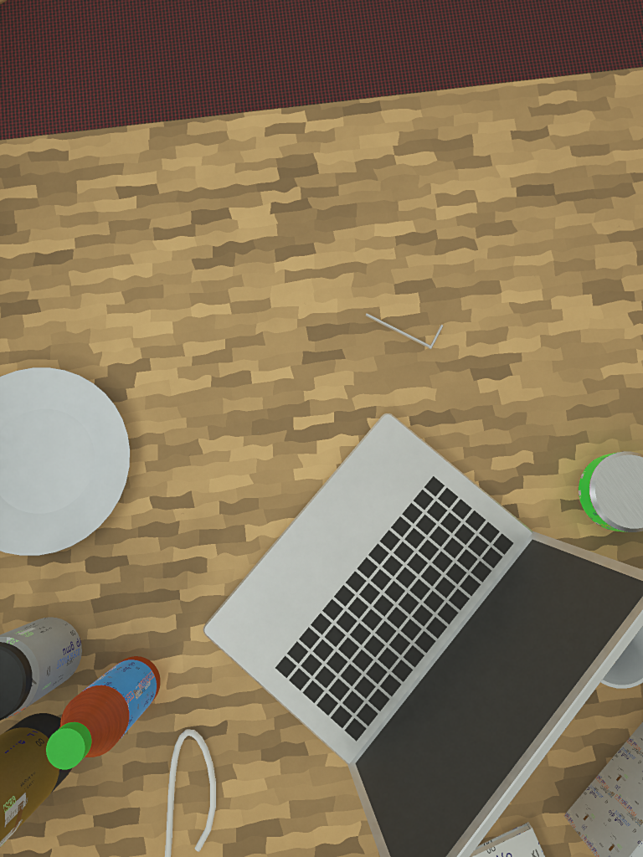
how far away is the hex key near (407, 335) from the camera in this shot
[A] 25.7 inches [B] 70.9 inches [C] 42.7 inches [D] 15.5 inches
A
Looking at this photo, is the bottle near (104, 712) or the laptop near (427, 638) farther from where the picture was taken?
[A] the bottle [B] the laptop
B
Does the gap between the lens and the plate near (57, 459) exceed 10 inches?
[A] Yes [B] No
A
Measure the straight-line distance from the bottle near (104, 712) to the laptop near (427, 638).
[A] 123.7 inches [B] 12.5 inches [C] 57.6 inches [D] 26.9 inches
B
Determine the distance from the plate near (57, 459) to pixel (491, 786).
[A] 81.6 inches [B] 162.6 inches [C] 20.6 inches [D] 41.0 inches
C
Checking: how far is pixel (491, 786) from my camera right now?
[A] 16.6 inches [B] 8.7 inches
A
